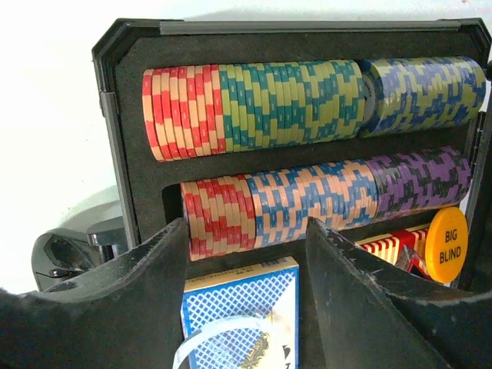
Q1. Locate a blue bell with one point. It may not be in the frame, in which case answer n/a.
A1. n/a

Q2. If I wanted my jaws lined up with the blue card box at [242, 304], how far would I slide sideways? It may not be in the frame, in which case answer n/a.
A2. Roughly 0.1 inches left for the blue card box at [242, 304].

